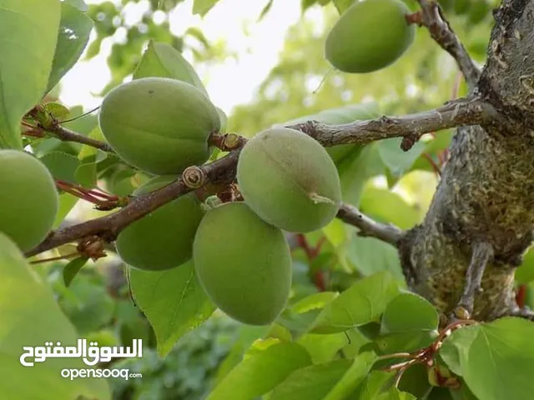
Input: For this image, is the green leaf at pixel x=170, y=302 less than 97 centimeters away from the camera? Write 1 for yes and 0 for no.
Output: 1
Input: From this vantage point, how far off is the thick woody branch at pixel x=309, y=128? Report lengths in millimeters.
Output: around 361 millimeters
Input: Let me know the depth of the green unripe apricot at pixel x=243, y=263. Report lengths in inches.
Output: around 13.4 inches
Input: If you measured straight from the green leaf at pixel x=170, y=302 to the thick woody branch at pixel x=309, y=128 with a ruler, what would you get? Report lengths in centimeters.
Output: around 9.3 centimeters
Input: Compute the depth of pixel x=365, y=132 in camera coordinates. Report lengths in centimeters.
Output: around 36.2 centimeters
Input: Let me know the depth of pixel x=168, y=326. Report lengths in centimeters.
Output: around 41.3 centimeters
